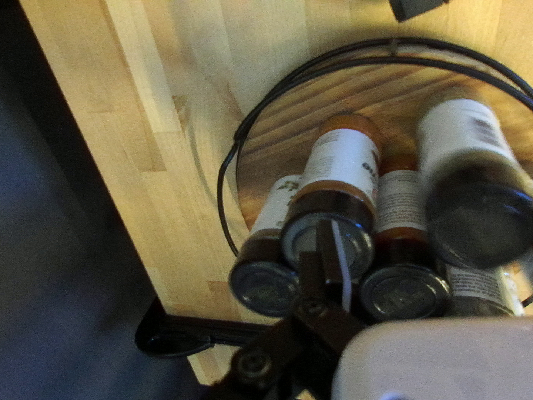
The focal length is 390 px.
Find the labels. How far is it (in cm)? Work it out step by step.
Position in the image: (339, 161)
Edges: (310, 154), (377, 170)
Size in the image = √((377 − 310)² + (170 − 154)²) = 69 px
Physical size ≈ 3.9 cm
Depth = focal length × physical size / size in the image = 390 × 3.9 / 69 = 22.0 cm
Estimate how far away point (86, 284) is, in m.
0.540
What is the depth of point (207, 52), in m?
0.276
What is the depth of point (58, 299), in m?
0.500
